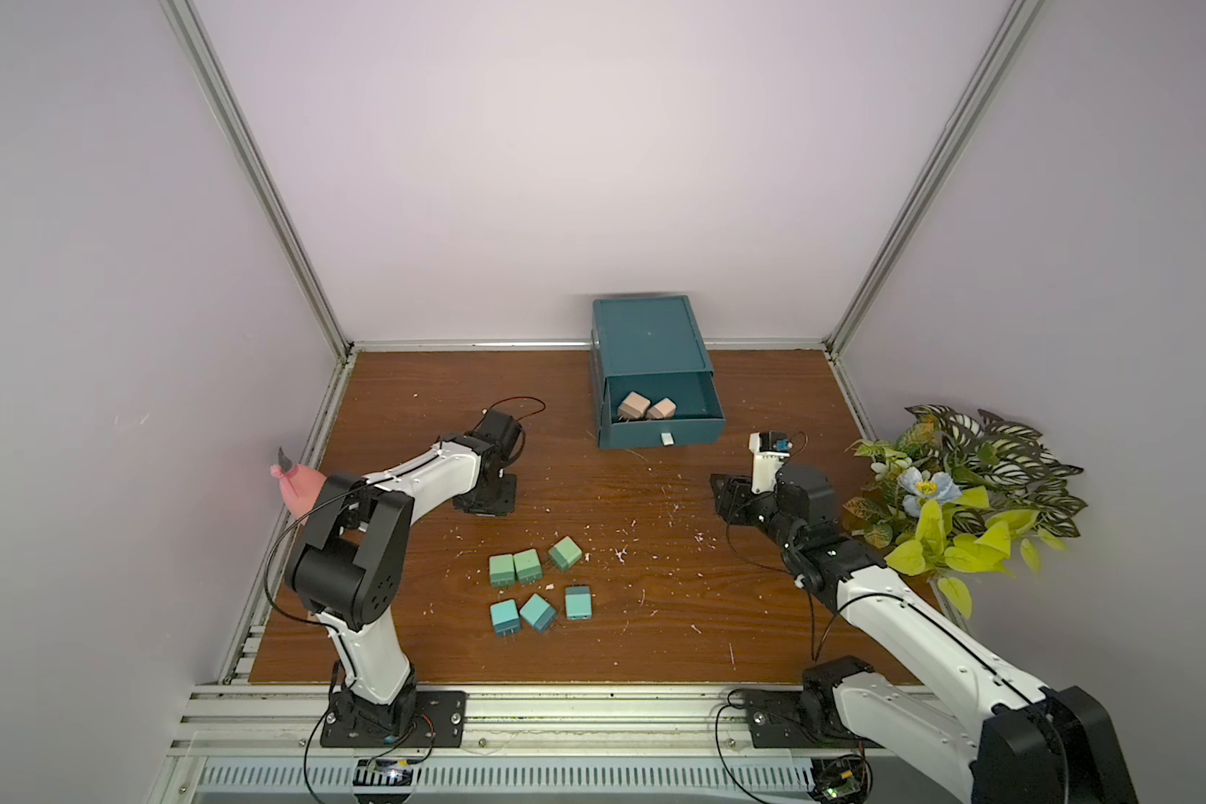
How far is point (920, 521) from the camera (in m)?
0.66
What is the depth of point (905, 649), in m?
0.51
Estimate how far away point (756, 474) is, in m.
0.76
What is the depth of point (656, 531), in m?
0.94
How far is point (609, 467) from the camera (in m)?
1.02
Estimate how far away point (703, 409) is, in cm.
91.7
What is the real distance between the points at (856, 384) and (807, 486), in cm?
71.6
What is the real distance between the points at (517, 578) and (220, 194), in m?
0.87
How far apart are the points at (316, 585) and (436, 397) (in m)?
0.68
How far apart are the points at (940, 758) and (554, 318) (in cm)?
87.1
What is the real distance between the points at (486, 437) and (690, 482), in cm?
43.3
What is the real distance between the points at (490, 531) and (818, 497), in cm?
55.4
